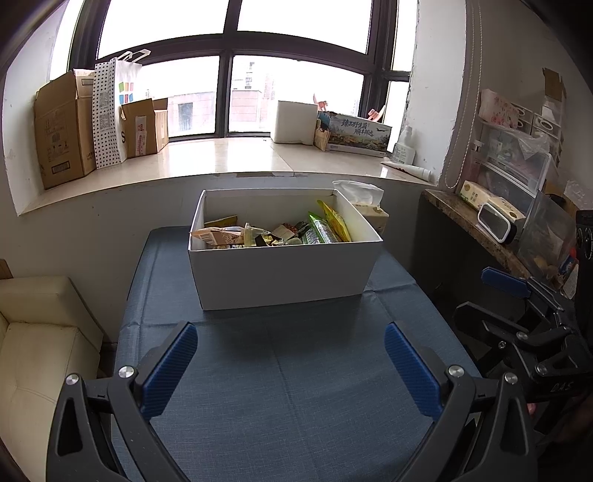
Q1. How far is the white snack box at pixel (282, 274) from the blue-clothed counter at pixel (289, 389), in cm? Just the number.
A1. 16.2

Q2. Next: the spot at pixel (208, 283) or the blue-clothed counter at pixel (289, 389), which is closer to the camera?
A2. blue-clothed counter at pixel (289, 389)

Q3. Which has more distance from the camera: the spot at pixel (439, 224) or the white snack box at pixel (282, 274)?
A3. spot at pixel (439, 224)

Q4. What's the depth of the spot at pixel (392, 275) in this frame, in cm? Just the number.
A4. 46.1

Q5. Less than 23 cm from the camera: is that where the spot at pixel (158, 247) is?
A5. No.

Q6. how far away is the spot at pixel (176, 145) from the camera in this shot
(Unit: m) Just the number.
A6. 0.743

